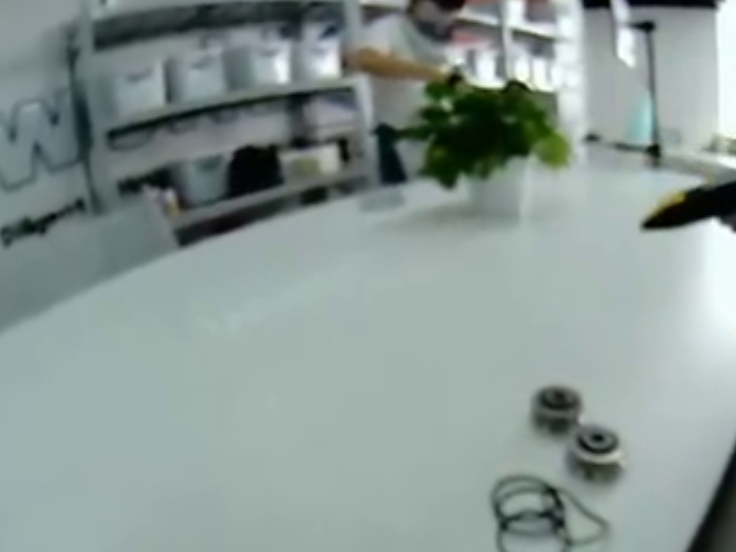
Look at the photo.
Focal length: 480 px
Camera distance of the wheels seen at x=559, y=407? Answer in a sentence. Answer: From where the picture was taken, the wheels seen at x=559, y=407 are about 1.0 ft away.
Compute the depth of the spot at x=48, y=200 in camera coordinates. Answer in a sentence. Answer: The photo places the spot at x=48, y=200 at a depth of 7.0 ft.
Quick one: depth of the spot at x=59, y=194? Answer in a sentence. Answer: Along the camera's viewing axis, the spot at x=59, y=194 is 7.1 ft out.
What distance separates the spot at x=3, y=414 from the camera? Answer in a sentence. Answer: The range from the camera to the spot at x=3, y=414 is 1.6 ft.
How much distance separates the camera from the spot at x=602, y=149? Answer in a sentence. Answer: The spot at x=602, y=149 appears at a camera distance of 6.7 ft.
